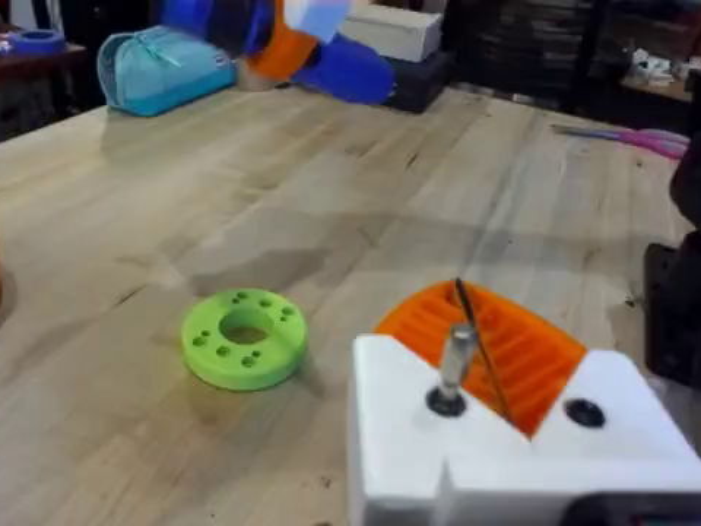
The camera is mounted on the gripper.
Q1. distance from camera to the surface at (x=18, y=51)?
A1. 124.3 centimeters

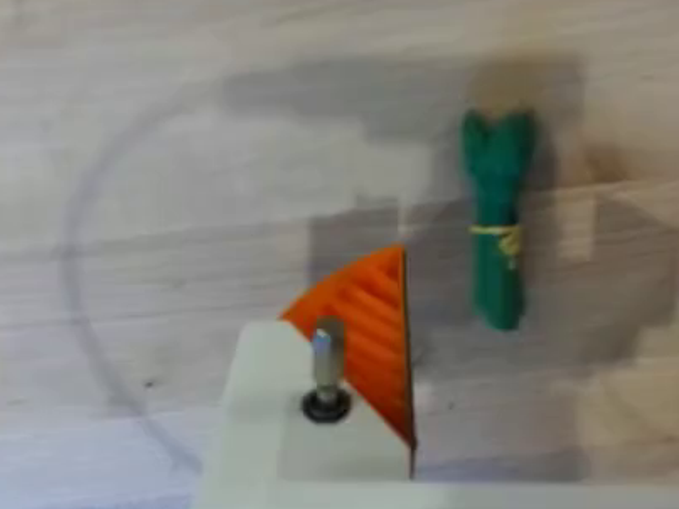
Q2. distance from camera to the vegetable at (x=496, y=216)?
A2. 27.4 centimeters

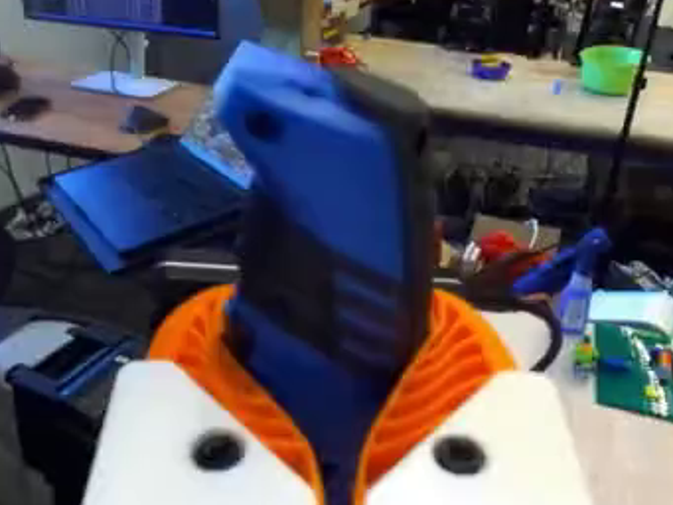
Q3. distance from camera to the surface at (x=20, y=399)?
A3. 36.6 centimeters

